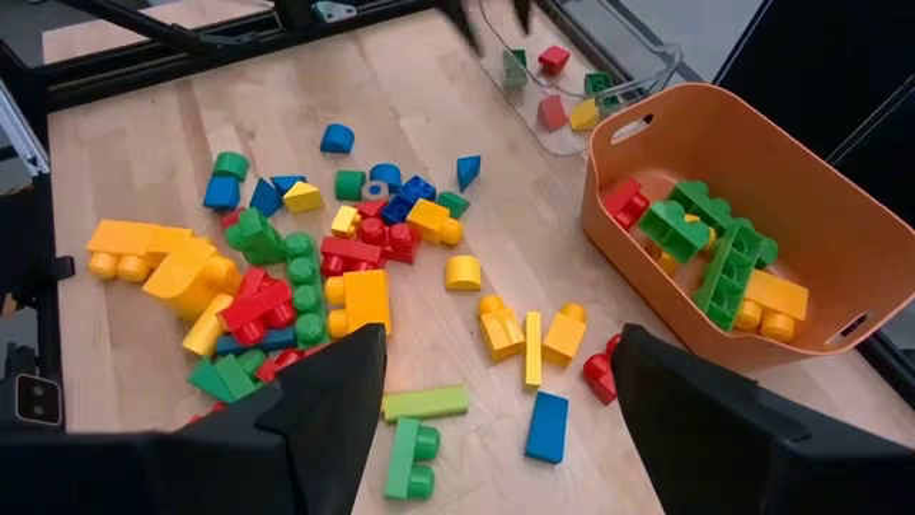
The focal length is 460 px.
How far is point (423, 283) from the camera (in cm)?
49.4
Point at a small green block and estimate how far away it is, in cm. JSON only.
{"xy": [205, 378], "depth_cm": 40.9}
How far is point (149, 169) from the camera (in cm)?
56.6
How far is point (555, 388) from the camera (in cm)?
44.1
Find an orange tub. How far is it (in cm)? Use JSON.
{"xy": [706, 140], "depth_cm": 50.3}
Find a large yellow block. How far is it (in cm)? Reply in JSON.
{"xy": [566, 328], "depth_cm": 44.0}
